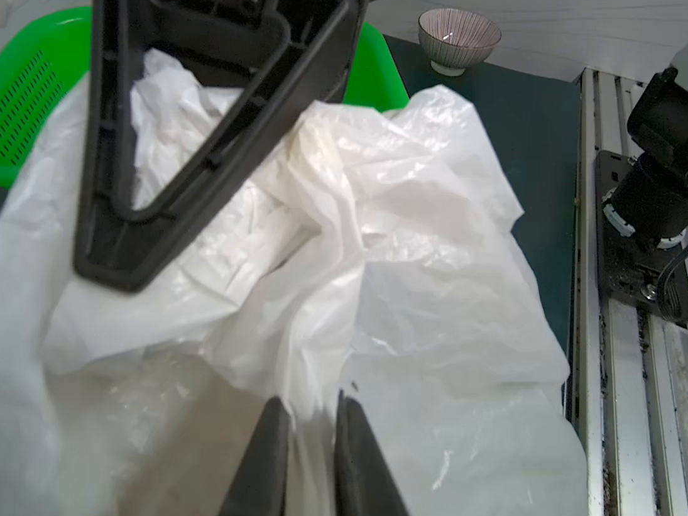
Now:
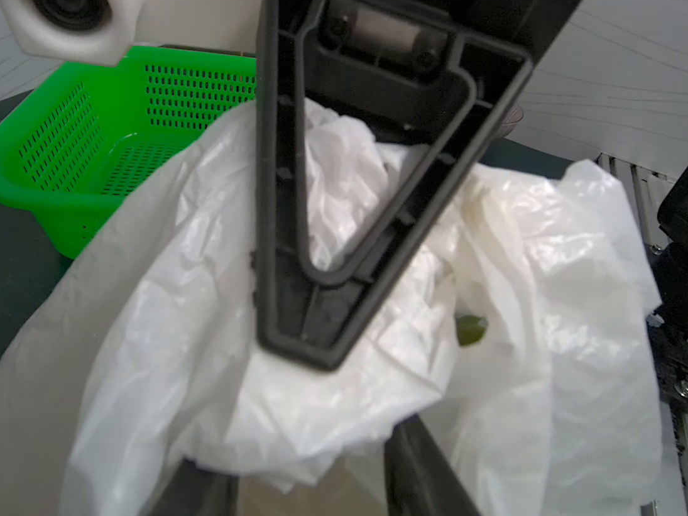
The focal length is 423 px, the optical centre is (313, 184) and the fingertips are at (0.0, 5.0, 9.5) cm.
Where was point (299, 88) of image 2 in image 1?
[122, 43]
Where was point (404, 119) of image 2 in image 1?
[248, 63]
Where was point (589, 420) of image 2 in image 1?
[444, 316]
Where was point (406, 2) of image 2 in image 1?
out of view
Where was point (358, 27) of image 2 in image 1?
out of view
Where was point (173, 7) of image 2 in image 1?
out of view
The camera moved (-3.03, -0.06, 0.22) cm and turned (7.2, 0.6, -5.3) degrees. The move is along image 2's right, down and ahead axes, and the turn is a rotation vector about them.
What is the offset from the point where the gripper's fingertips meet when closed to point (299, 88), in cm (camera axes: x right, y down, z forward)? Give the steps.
In image 1: (122, 43)
Lens distortion: small
Without the rotation = (122, 43) rotated by (-7.2, -0.6, 5.3) degrees = (135, 83)
Parallax in x = 135 - 299 = -164 px
Pixels from centre = 135 - 313 = -178 px
Depth = (focal length · move right - pixels from centre · move ahead) / parallax = (423 · (-3.03) - (-178) · 0.22) / (-164) = (-1281.69 - (-39.16)) / (-164) = -1242.53 / (-164) = 7.6 cm
Right of the camera = (x - centre x) · depth / focal length = (299 - 313) · 7.6 / 423 = -0.3 cm
Down from the camera = (y - centre y) · depth / focal length = (88 - 184) · 7.6 / 423 = -1.7 cm
From the fingertips = (right, down, depth) - fingertips = (-0.3, -1.7, 7.6) - (0.0, 5.0, 9.5) = (-0.3, -6.7, -1.9) cm
Would the fingertips close on that exact spot? no
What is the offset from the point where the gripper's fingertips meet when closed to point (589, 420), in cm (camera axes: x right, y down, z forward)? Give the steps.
In image 1: (444, 316)
Lens distortion: small
Without the rotation = (444, 316) rotated by (-7.2, -0.6, 5.3) degrees = (430, 389)
Parallax in x = 430 - 589 = -159 px
Pixels from centre = 430 - 313 = 117 px
Depth = (focal length · move right - pixels from centre · move ahead) / parallax = (423 · (-3.03) - 117 · 0.22) / (-159) = (-1281.69 - 25.74) / (-159) = -1307.43 / (-159) = 8.2 cm
Right of the camera ≈ 5.4 cm
Down from the camera ≈ 4.3 cm
From the fingertips = (right, down, depth) - fingertips = (5.4, 4.3, 8.2) - (0.0, 5.0, 9.5) = (5.4, -0.7, -1.3) cm
Would the fingertips close on that exact spot? no
